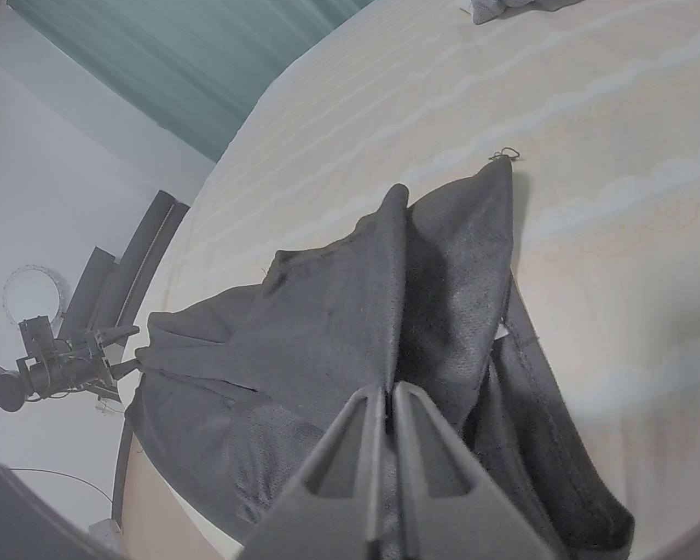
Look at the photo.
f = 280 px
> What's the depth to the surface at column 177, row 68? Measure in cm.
148.3
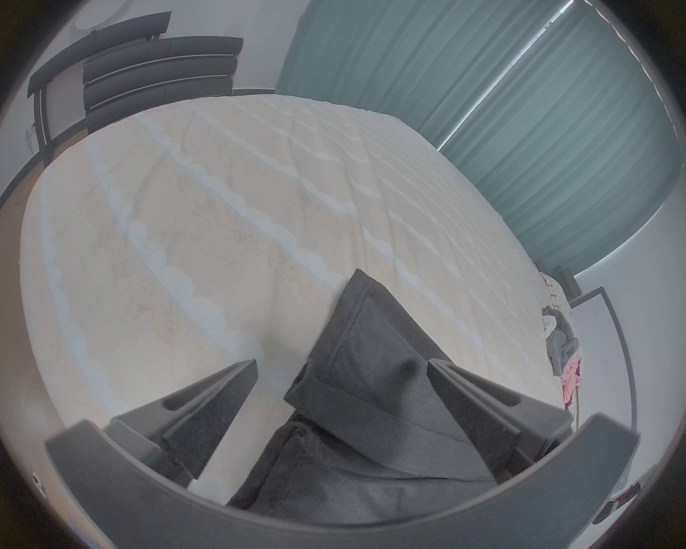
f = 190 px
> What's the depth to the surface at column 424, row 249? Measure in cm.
22.9
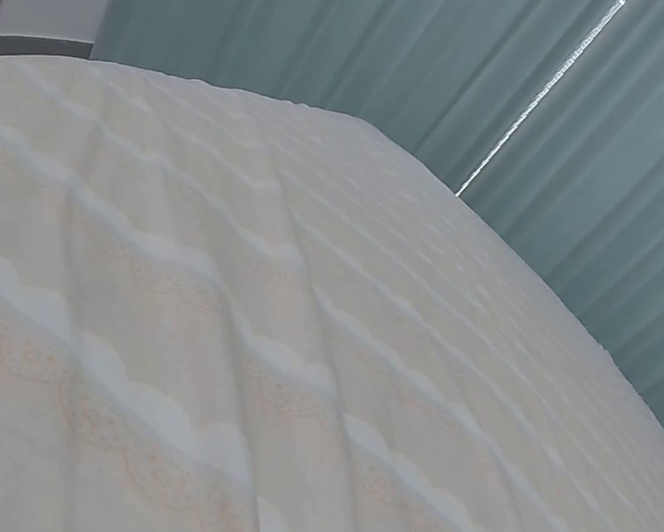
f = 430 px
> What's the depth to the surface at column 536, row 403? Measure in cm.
37.3
